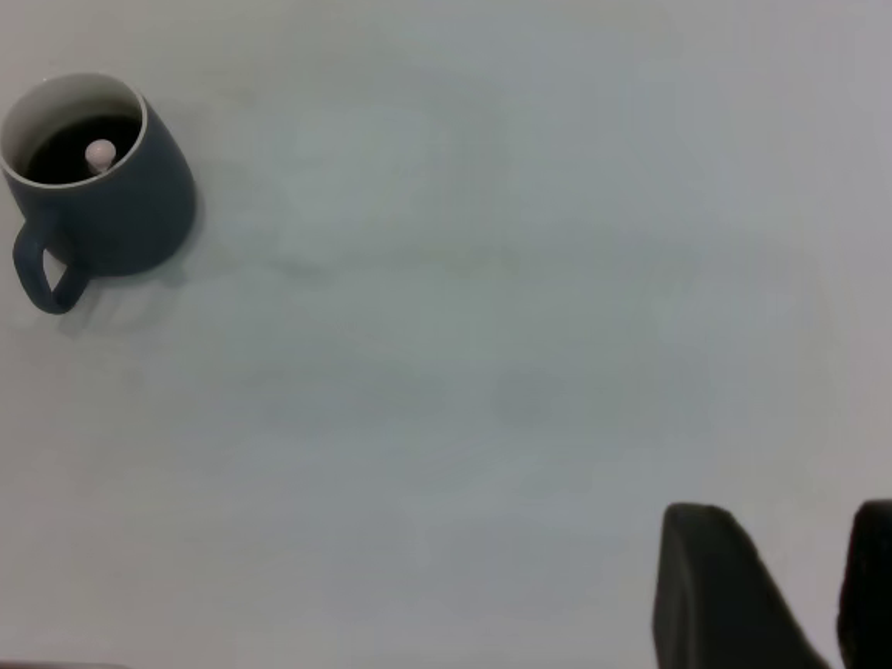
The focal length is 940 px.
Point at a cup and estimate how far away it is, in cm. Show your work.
Position in the image: (116, 223)
Endpoints: (34, 86), (129, 274)
Span in pixels = sqrt((129 - 34)^2 + (274 - 86)^2) = 211 px
Physical span ≈ 11.4 cm
Depth = focal length * physical span / span in pixels = 940 * 11.4 / 211 = 50.8 cm
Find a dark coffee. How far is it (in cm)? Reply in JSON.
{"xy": [57, 164], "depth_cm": 52.8}
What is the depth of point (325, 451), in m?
0.50
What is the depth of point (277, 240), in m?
0.57
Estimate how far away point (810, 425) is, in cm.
50.8
